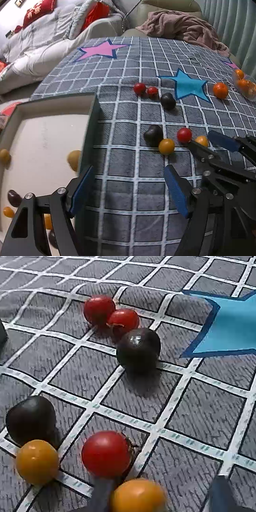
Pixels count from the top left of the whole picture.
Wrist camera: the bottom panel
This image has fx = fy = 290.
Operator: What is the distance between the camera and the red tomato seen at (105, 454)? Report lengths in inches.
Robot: 4.8 in.
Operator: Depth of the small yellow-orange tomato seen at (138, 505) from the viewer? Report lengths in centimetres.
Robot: 10.7 cm.
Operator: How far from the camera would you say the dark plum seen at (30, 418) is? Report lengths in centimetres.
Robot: 13.1 cm.
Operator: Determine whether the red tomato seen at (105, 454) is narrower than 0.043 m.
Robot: Yep.
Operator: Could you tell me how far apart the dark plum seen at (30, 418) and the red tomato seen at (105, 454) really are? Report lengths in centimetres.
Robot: 4.3 cm.
